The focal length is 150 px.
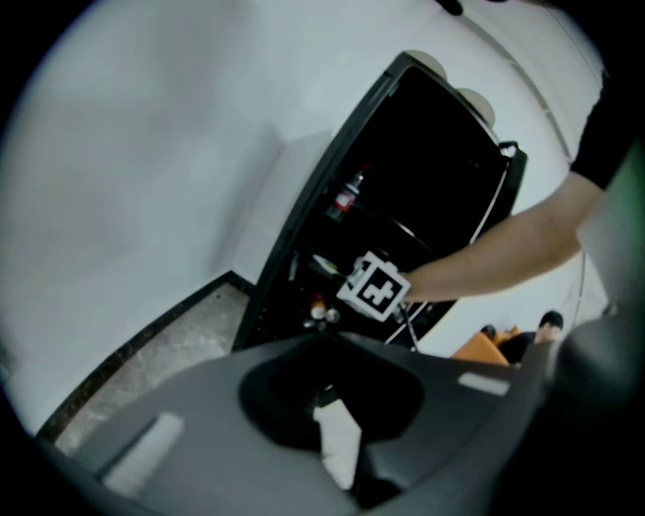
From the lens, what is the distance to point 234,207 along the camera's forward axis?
515 mm

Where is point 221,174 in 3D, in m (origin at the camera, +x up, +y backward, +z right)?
(0.247, -0.365, -0.303)

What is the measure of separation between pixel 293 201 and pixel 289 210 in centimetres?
4.4

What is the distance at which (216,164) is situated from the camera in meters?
0.324

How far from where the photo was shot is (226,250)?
0.623 metres

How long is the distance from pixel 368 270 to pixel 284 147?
659 millimetres

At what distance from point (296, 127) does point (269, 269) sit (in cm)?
62.5

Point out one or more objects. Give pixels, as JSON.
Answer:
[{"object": "fridge", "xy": [433, 172]}]

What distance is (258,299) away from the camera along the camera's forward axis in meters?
0.352

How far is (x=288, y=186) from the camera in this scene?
2.016ft

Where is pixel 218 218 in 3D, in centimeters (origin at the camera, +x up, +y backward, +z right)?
(14.1, -46.2, -37.1)

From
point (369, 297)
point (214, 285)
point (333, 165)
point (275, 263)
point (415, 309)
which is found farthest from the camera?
point (214, 285)

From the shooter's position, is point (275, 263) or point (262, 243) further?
point (262, 243)

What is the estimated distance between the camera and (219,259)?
60.2 cm

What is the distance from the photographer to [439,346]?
2.882ft

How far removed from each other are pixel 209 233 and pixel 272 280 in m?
0.340

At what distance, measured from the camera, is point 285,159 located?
1.896 feet

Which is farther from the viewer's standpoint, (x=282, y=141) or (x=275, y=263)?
(x=282, y=141)
